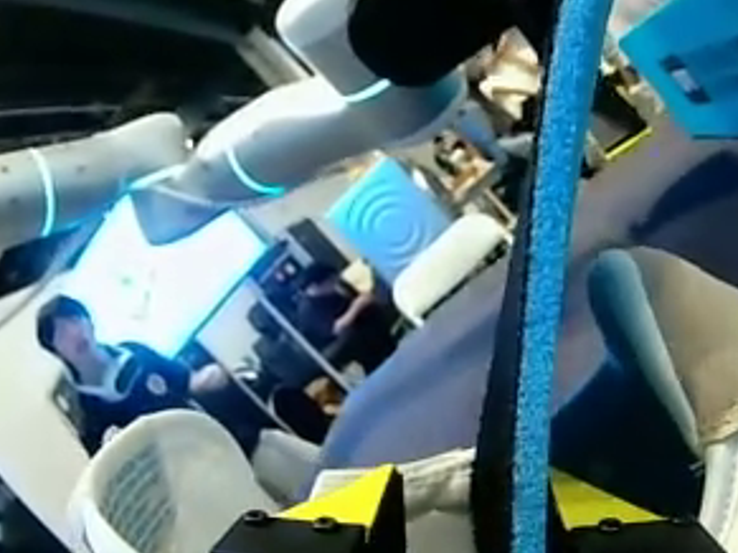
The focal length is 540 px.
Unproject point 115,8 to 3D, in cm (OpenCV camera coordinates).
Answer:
(-271.9, -265.0, 453.9)

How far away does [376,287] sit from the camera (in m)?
4.008

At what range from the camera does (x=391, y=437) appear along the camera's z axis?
21.51 inches

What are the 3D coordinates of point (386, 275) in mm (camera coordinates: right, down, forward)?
(110, -8, 3350)

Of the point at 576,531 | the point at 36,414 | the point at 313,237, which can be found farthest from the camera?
the point at 313,237

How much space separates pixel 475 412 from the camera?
0.417 meters

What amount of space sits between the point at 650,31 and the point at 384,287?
362.4 centimetres

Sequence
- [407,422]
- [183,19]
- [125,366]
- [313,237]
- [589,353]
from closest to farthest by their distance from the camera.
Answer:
1. [589,353]
2. [407,422]
3. [125,366]
4. [313,237]
5. [183,19]

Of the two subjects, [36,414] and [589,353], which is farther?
[36,414]

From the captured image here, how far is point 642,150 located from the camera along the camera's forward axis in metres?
0.639

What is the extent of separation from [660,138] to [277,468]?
1.536 metres

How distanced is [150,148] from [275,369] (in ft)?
10.455

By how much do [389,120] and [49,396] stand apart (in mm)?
3195

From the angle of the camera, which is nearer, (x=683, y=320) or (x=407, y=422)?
(x=683, y=320)

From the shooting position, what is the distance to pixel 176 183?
62.0 centimetres

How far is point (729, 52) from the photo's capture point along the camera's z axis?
11.68 inches

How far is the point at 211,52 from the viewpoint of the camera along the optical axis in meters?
6.124

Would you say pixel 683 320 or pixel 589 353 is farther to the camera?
pixel 589 353

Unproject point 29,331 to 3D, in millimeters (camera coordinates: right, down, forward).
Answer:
(-2178, 334, 2877)

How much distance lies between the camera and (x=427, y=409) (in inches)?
20.66

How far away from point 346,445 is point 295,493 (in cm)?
116.3

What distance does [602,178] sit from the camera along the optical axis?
2.340ft

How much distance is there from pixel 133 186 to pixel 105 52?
216.50 inches
